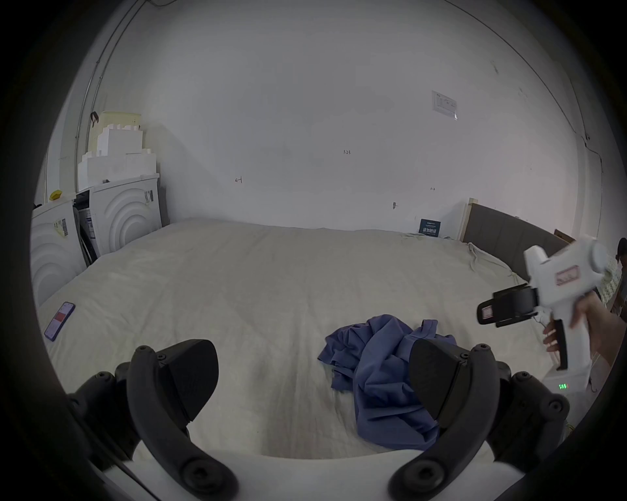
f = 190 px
Prompt: camera to the spot at 383,146 distance pls
Write numbers in words.
Response: ninety-four centimetres

Prompt: Is the spot at 214,306 farther from the camera than the spot at 265,192, or is it the other way around?
Response: the spot at 265,192

Prompt: Which lies at a shorter distance from the camera: the spot at 431,227 or the spot at 401,113?
Response: the spot at 401,113

Prompt: How far does the spot at 412,129 lie from the point of view of this shot? Write numbers in words.
Response: eighty-eight centimetres

Prompt: Depth to the spot at 445,145, please. Write numbers in words.
Response: ninety centimetres

